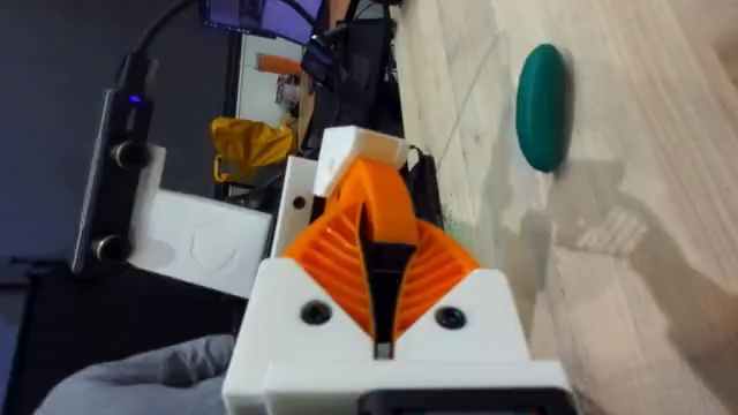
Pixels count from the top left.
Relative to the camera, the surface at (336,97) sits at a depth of 84.3 cm.
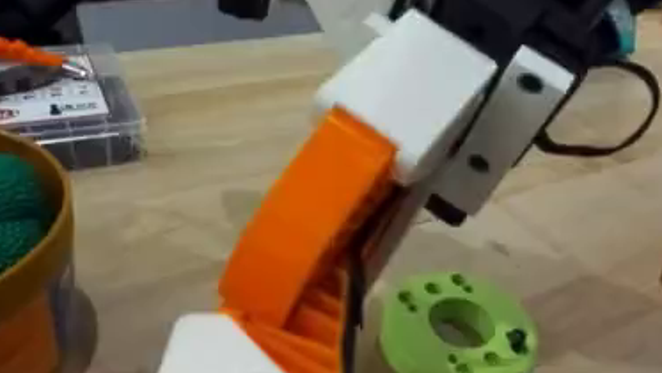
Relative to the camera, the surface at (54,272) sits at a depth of 27.4 cm.
